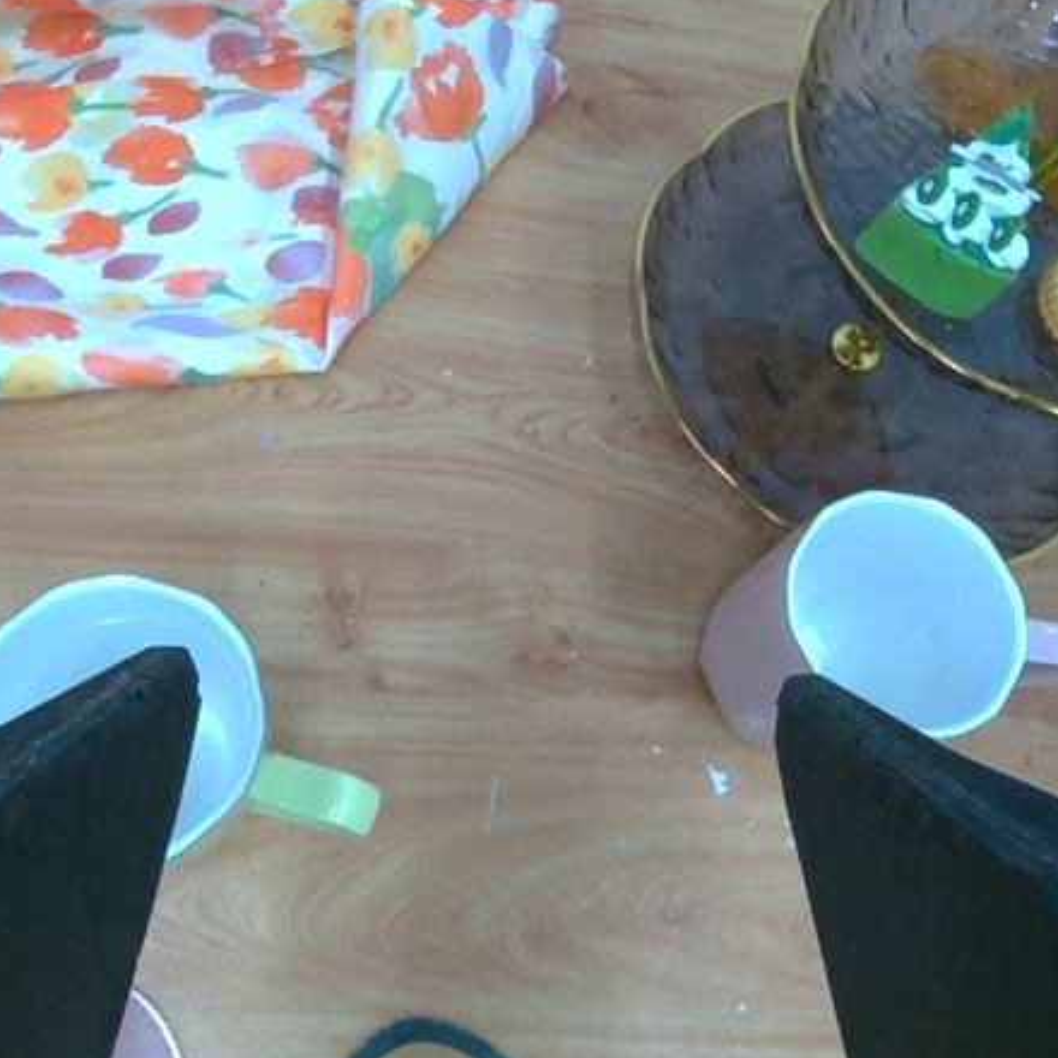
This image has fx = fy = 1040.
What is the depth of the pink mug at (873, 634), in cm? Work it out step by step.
True size: about 11.3 cm
Opposite edges: (732, 720), (1002, 557)
Apparent size = sqrt((1002 - 732)^2 + (720 - 557)^2) = 315 px
Distance from the camera = focal length * true size / apparent size = 1040 * 11.3 / 315 = 37.3 cm
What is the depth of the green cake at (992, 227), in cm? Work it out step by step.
True size: about 4.2 cm
Opposite edges: (934, 169), (1026, 261)
Apparent size = sqrt((1026 - 934)^2 + (261 - 169)^2) = 130 px
Distance from the camera = focal length * true size / apparent size = 1040 * 4.2 / 130 = 33.6 cm
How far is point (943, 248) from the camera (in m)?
0.344
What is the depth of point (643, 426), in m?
0.464
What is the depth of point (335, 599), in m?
0.420
